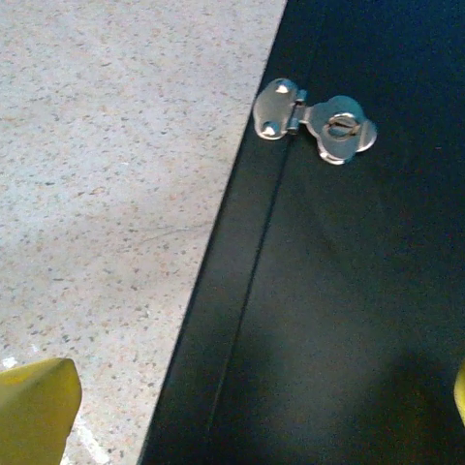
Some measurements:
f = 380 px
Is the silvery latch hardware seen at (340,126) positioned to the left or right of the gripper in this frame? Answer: right
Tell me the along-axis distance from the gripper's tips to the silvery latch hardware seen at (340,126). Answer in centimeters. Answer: 7.8cm
